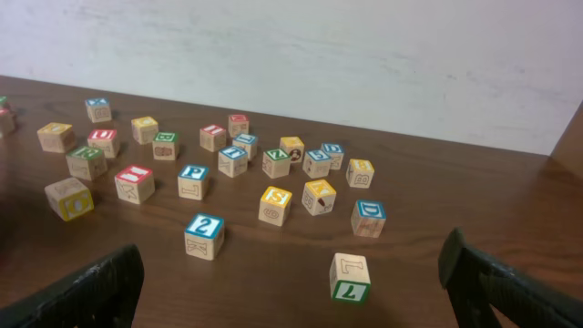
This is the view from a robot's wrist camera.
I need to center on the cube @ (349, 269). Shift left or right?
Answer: right
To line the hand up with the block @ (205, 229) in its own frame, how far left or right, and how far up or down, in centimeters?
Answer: 8.1 centimeters to the left, 10.5 centimeters down
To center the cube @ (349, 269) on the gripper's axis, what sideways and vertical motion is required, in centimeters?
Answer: 5.4 centimeters to the right, 12.8 centimeters down
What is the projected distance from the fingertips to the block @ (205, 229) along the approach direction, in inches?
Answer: approx. 6.3 inches
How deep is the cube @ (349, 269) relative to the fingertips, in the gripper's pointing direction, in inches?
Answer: approx. 5.2 inches
